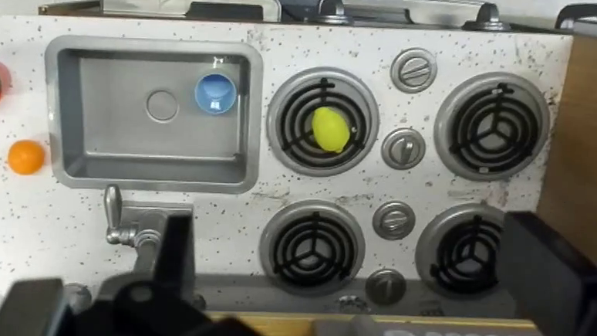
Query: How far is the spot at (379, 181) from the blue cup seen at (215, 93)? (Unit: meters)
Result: Roughly 0.227 m in a straight line.
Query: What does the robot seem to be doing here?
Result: It seems to be moving toy items around a play kitchen, though nothing is clearly in its grip yet.
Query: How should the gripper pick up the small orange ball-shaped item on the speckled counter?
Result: Close the fingers gently around its middle from both sides, since it is round and could roll away.
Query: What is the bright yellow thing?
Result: It looks like a toy lemon.
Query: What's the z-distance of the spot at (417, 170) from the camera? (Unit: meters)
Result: Close to 0.703 m.
